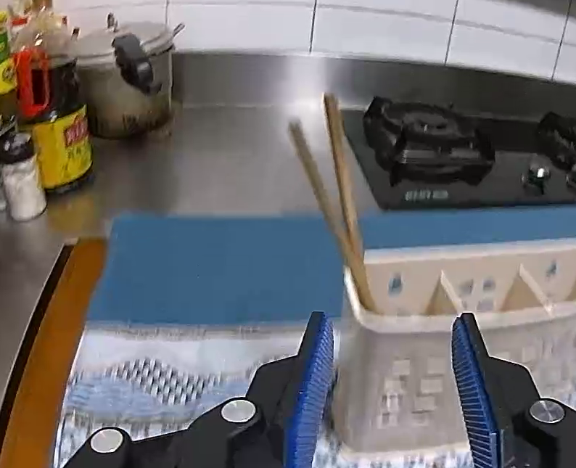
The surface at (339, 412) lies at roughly 0.30m from the camera.
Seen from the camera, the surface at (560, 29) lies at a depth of 0.91m.
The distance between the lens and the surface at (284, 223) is 0.52m.
